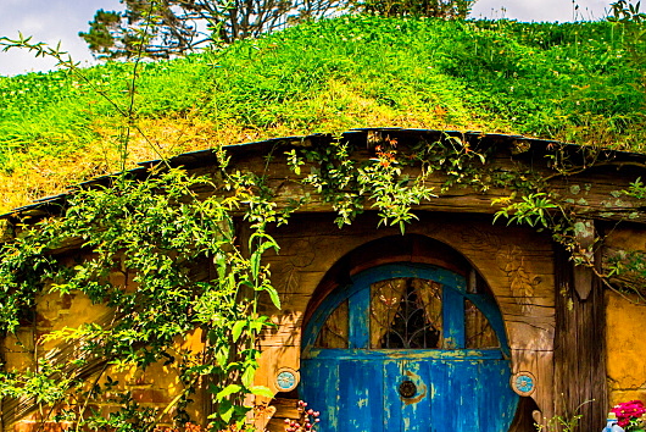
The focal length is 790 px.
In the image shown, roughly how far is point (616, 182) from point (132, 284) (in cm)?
402

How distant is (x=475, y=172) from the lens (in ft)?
20.4

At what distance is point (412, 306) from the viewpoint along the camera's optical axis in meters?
7.13

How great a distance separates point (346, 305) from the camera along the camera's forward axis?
7.19 m

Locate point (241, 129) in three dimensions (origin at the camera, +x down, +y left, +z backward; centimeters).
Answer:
(-80, 75, -762)

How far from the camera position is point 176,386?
6540 mm

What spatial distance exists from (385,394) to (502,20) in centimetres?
558

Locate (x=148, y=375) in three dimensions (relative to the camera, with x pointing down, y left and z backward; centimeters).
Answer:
(131, 142, -659)

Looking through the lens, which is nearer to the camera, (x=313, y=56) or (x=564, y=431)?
(x=564, y=431)

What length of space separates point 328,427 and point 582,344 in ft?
7.76

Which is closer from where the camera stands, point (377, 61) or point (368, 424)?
point (368, 424)

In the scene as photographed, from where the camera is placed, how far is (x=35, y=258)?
6.52 metres

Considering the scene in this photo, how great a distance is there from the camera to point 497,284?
6.69m

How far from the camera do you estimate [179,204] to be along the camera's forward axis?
21.0 feet

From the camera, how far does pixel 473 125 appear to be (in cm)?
744

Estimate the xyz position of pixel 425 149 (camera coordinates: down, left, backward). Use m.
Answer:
(-0.52, -0.82, -6.23)

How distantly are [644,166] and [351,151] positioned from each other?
2268 mm

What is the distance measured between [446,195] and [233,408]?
233 cm

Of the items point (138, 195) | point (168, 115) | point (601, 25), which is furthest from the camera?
point (601, 25)

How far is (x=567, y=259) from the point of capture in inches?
256

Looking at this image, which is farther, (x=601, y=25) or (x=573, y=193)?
(x=601, y=25)

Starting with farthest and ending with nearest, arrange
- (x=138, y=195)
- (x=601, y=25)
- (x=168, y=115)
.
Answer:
(x=601, y=25) → (x=168, y=115) → (x=138, y=195)

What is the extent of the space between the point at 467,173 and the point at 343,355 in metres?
2.06
